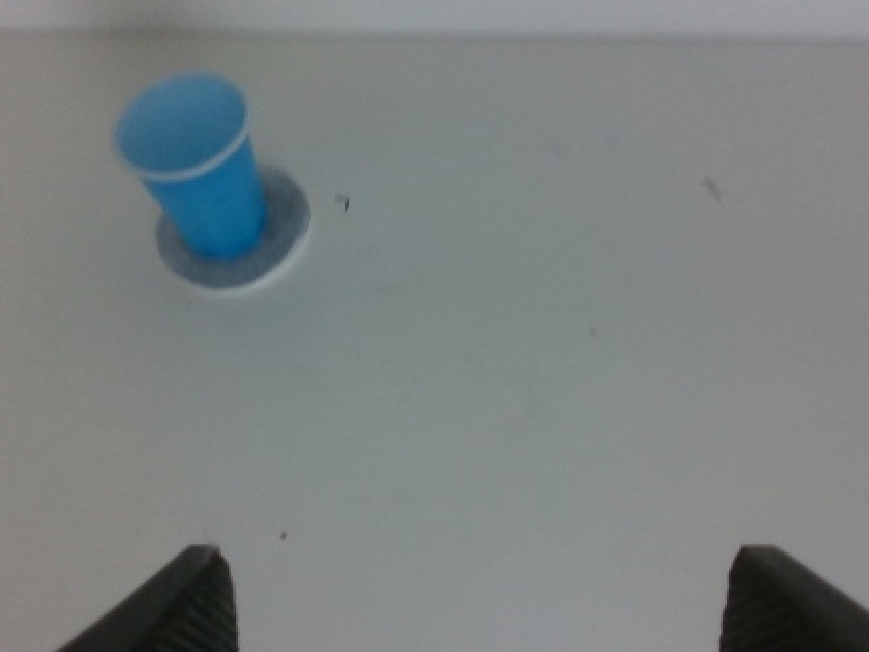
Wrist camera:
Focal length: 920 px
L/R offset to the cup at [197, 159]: left by 12.2 cm
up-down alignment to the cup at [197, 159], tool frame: up by 0.9 cm
